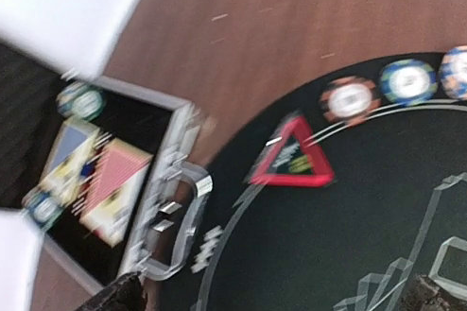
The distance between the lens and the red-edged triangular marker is 26 cm.
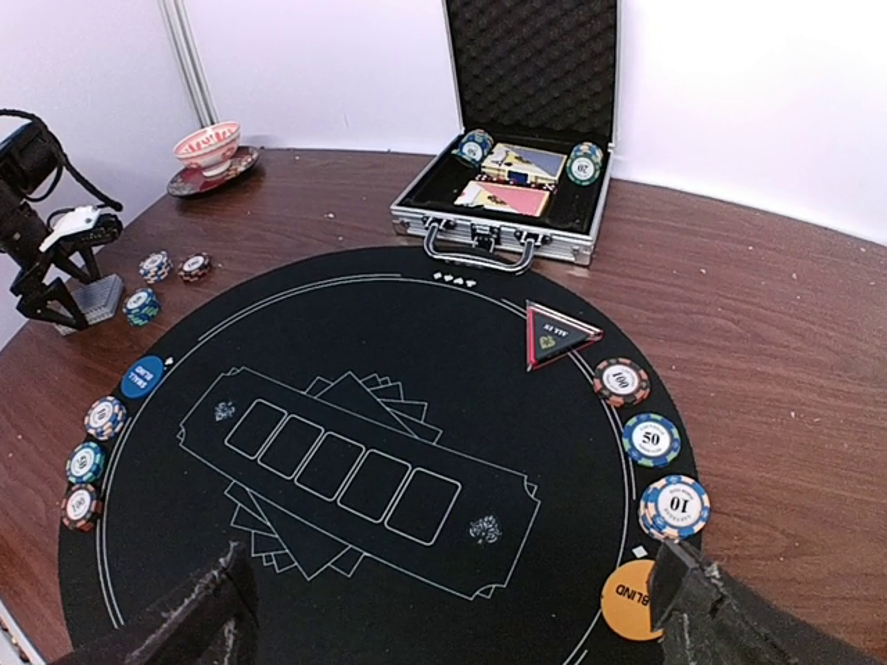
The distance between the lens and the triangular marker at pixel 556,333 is 36 cm.
